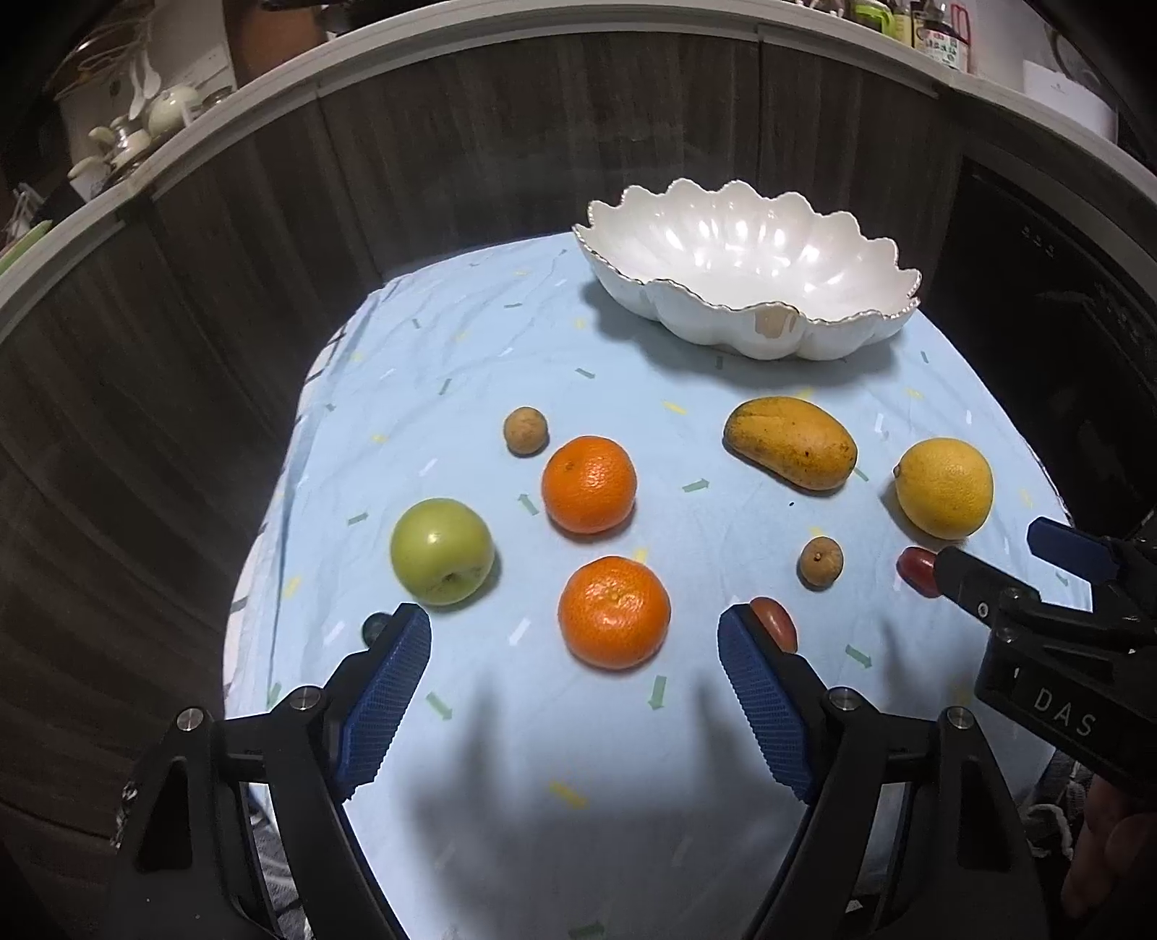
**Suppose a haze effect is added that grows stronger toward the bottom of the picture; which of the mango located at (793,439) or the orange located at (612,605) looks hazier?**
The orange

**In which direction, leftward or rightward from the camera, would a sideways sweep of the mango bring it into contact with the green apple?**
Leftward

**If the mango swapped spots with whatever lies at the centre of the frame, would the centre item head right or left?**
Right

**Which side of the frame, left or right, holds the lemon?**
Right

**When swapping the orange located at (612,605) and the lemon, which object travels toward the left of the frame: the lemon or the orange located at (612,605)?**
The lemon

